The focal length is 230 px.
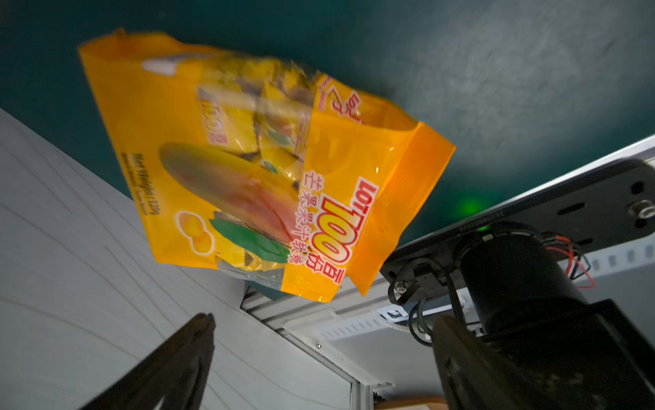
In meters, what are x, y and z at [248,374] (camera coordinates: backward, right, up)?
(-0.307, -0.101, -0.220)

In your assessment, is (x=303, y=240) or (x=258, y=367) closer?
(x=303, y=240)

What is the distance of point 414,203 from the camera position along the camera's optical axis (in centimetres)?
13.4

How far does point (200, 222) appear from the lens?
0.150 meters

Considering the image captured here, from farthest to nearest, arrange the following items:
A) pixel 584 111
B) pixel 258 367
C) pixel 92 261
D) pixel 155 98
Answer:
pixel 258 367 → pixel 92 261 → pixel 584 111 → pixel 155 98

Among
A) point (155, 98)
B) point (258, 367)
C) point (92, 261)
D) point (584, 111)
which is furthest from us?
point (258, 367)

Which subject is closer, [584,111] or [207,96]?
[207,96]

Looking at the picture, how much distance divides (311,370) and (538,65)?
0.446 meters

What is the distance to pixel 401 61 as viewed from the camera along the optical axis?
0.137 metres

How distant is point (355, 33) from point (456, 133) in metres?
0.089

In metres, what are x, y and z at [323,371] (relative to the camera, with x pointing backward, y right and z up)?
(-0.397, -0.002, -0.279)

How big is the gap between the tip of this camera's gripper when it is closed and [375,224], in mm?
73

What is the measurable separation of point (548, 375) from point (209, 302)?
33.0 cm

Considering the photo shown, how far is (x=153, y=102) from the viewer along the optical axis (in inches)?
4.19

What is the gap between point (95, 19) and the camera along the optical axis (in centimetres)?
14.3

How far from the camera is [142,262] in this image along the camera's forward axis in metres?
0.258

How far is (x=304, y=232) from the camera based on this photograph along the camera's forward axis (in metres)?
0.148

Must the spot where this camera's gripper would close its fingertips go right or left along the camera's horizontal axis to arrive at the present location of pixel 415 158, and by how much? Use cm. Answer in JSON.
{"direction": "right", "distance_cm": 5.1}

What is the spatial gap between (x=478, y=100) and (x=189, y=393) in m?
0.199

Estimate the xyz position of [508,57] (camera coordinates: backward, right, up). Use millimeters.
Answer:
(-129, 104, 75)

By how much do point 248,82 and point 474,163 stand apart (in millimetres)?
158

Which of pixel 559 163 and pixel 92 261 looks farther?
pixel 92 261

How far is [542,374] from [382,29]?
224 mm

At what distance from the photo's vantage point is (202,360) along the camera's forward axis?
0.088 metres

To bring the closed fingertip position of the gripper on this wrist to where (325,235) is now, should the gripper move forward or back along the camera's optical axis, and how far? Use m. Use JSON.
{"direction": "forward", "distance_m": 0.051}

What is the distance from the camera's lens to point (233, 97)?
0.106 meters

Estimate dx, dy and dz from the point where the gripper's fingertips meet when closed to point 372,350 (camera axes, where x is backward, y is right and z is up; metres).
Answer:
(-0.263, 0.076, -0.172)
